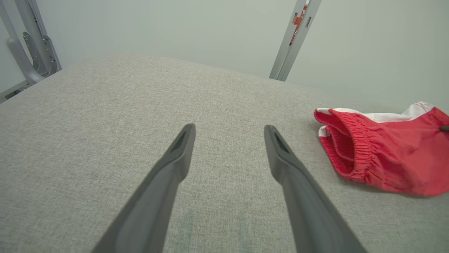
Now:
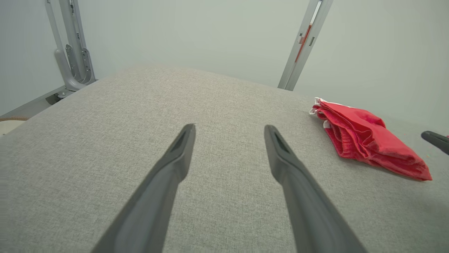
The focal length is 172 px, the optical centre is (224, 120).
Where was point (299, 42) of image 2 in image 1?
[294, 23]
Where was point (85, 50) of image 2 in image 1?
[46, 38]
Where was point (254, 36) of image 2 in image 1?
[242, 16]
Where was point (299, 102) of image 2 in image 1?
[298, 98]
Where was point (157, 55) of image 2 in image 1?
[131, 41]
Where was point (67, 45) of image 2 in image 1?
[25, 33]
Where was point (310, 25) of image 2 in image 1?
[305, 5]
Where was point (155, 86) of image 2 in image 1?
[113, 85]
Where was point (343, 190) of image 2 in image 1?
[362, 230]
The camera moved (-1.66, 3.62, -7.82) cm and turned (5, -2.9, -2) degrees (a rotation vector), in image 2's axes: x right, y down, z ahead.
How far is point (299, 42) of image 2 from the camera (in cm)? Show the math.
Same point in image 1: (294, 23)
Lens distortion: small
With the camera's turn undone = (294, 23) rotated by (-5, 2.9, 2) degrees = (304, 43)
Parallax in x = 304 − 299 = 5 px, too small to triangulate
Estimated depth ≈ 70.3 cm
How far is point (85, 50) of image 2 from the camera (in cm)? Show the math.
Same point in image 1: (46, 38)
Lens distortion: too large to triangulate
Estimated depth ≈ 83.9 cm
